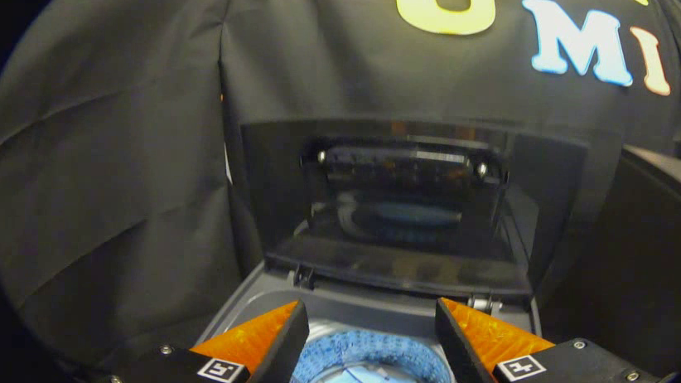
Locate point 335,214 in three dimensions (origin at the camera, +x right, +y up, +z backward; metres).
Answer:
(-0.005, -0.029, -0.305)

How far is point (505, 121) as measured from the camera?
608 mm

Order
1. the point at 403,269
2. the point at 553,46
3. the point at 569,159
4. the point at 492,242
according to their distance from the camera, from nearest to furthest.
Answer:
the point at 569,159 → the point at 492,242 → the point at 403,269 → the point at 553,46

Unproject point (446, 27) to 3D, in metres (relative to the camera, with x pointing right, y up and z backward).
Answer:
(0.261, 0.505, -0.555)

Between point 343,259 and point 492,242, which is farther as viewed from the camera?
point 343,259

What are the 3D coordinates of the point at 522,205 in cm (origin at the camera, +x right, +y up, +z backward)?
(17.0, -1.5, -21.4)

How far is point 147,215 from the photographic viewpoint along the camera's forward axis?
53.0 cm

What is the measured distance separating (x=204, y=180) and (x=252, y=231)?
23.2 centimetres

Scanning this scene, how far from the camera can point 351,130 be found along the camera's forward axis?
25.1cm

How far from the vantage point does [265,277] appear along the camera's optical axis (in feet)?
1.14

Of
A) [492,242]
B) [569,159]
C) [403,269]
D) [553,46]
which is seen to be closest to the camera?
[569,159]

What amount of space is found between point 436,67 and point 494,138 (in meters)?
0.53

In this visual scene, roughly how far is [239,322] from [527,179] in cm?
35.6

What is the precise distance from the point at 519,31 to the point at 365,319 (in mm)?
855

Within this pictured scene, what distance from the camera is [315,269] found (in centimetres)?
33.6

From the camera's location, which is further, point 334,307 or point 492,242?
point 334,307

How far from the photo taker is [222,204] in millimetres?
690

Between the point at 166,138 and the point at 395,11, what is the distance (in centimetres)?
69.0

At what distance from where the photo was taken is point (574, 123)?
1.738 ft

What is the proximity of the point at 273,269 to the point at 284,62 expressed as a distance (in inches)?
23.14

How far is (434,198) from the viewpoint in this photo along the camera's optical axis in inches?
9.81

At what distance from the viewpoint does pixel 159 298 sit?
1.793ft
